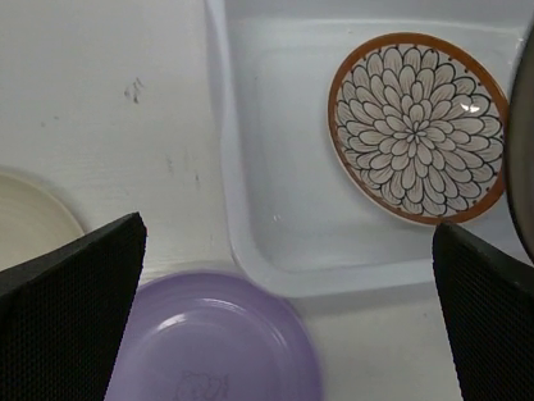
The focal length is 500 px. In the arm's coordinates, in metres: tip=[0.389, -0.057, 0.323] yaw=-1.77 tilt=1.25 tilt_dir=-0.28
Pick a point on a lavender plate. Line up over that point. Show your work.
Lavender plate: pixel (214, 388)
Spot straight below the gripper: (217, 307)
Offset right in the picture ≈ 0.003 m
Offset up in the picture ≈ -0.065 m
Picture right, in the arm's axes = (cos(yaw), sin(yaw)) = (cos(-1.77), sin(-1.77)) = (-0.198, -0.980)
Picture up, in the arm's axes = (-sin(yaw), cos(yaw)) = (0.980, -0.198)
Move = offset right × picture right + offset up × picture up = 0.003 × (-0.198, -0.980) + (-0.065) × (0.980, -0.198) = (-0.064, 0.010) m
Target = tip + move = (0.389, -0.057) + (-0.064, 0.010) = (0.325, -0.047) m
Distance to move = √((-0.064)² + 0.010²) = 0.065 m
Lined up already (within 0.02 m)? 0.065 ≥ 0.02, so no
